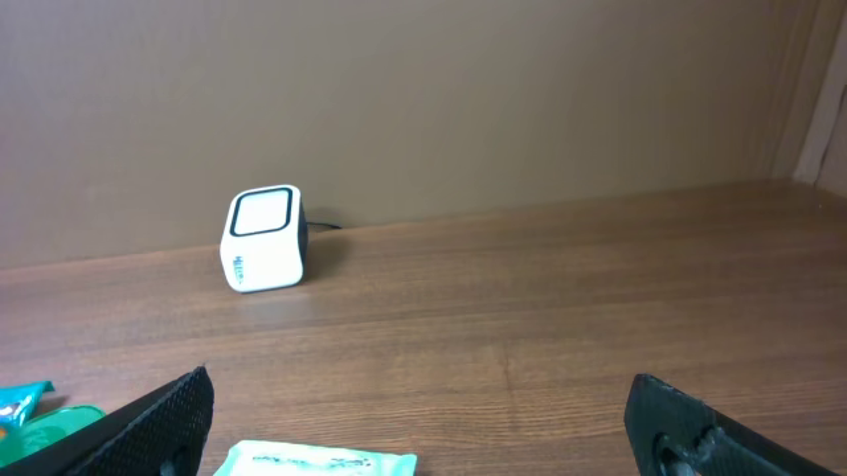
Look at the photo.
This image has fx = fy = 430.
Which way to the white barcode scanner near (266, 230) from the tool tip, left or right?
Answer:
left
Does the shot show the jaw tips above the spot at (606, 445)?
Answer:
yes
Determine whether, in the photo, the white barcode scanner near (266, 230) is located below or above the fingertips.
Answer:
above
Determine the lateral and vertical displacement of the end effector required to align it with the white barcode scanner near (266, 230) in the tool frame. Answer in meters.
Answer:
0.18 m to the left; 0.13 m down
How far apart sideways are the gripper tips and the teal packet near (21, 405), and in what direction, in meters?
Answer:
0.33 m to the left
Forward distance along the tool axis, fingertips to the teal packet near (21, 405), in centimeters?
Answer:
about 19 cm
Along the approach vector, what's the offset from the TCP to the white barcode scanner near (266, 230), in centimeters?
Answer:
about 38 cm
